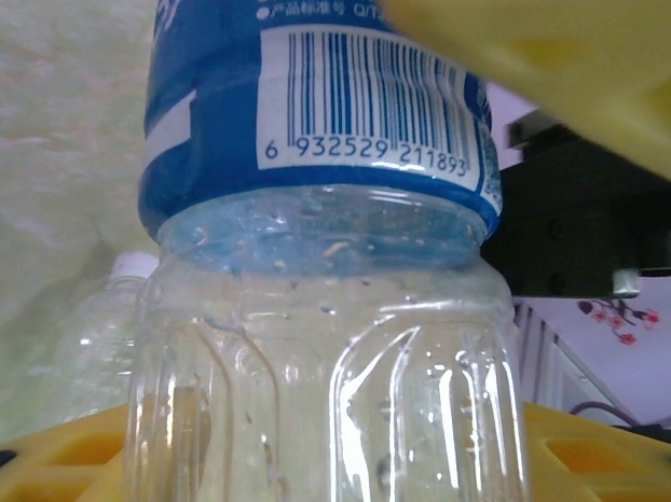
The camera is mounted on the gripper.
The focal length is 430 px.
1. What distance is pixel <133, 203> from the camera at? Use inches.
That's 13.3 in.
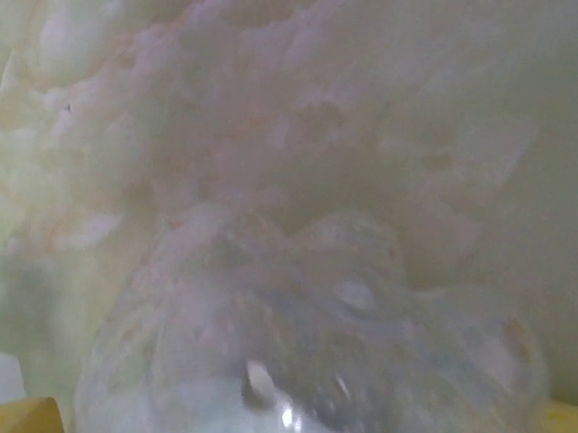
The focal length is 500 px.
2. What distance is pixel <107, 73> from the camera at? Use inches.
That's 5.2 in.
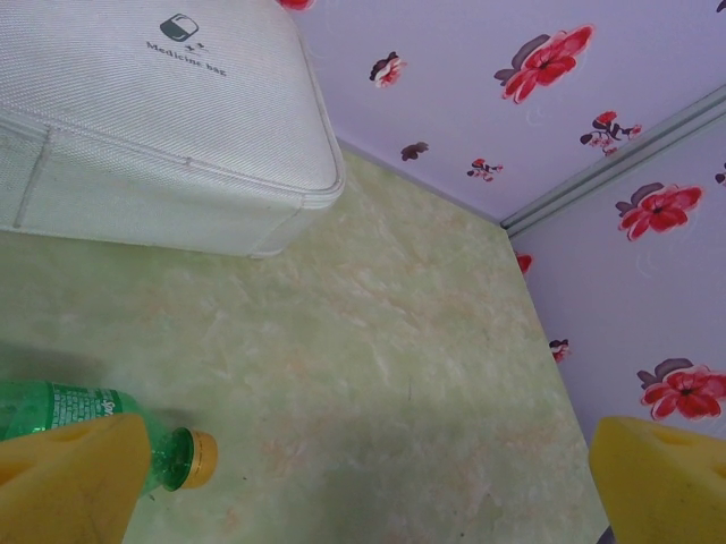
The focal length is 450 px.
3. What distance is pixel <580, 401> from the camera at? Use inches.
That's 28.3 in.
